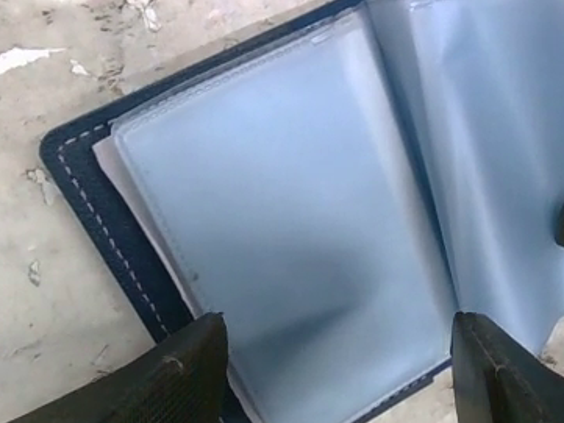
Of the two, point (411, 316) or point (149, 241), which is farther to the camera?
point (411, 316)

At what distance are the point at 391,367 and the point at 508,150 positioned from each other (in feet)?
0.209

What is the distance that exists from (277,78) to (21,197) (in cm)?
5.9

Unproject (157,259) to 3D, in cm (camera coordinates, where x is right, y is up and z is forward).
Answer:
(-2.7, -1.1, 15.4)

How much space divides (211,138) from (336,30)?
0.121 feet

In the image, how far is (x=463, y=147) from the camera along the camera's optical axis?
160 millimetres

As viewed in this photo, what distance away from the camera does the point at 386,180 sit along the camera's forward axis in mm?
162

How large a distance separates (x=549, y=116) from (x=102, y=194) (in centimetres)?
10.9

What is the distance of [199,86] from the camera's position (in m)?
0.145

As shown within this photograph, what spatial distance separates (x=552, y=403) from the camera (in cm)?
8.7

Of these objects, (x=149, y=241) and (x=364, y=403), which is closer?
(x=149, y=241)

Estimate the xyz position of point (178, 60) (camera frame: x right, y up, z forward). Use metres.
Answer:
(-0.021, 0.032, 0.150)

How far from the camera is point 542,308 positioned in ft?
0.591

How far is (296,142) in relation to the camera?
153mm

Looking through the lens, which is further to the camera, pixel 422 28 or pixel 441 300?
pixel 441 300

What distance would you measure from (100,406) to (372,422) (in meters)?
0.113

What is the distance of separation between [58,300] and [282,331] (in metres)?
0.050

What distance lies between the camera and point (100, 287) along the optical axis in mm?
158

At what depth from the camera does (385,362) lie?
174 millimetres

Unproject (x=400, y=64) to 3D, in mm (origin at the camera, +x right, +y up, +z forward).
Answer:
(28, 34, 156)

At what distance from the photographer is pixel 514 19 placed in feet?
0.514
